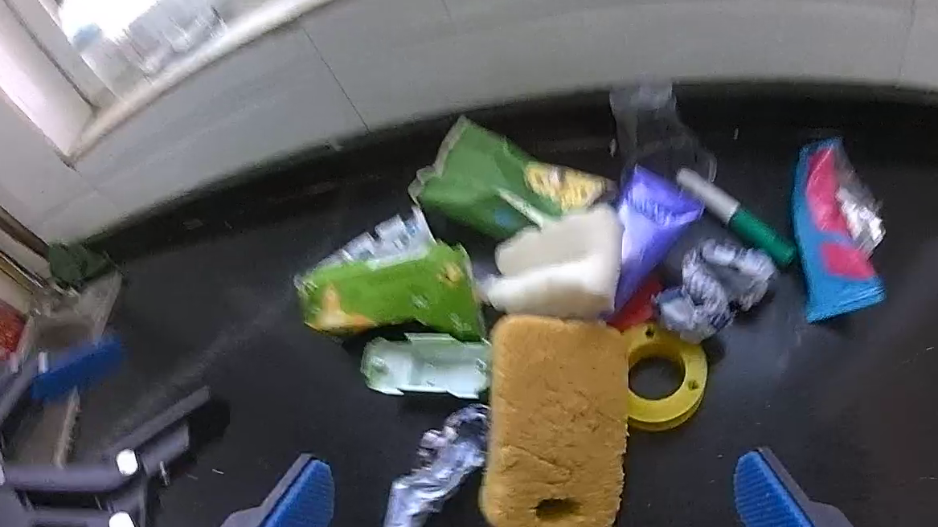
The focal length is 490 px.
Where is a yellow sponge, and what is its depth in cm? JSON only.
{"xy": [556, 438], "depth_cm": 21.6}
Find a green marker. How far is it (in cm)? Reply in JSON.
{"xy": [722, 206], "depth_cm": 29.7}
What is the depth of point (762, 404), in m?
0.25
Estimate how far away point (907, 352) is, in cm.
23.3
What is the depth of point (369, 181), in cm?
41.6
